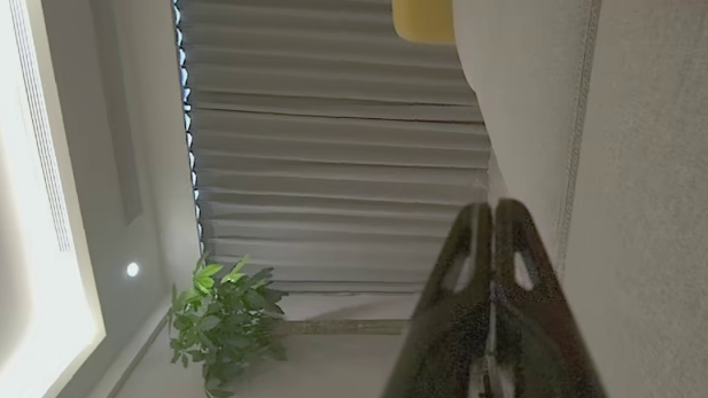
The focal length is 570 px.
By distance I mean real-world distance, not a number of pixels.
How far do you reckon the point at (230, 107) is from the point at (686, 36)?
About 390.1 cm apart.
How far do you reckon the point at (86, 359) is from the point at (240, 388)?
About 81.2 cm apart.
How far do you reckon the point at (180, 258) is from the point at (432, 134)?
About 197.8 cm apart.
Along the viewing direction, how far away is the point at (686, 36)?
It's 21.1 cm away.
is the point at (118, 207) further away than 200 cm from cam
yes
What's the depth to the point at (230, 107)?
The point at (230, 107) sits about 396.2 cm away.
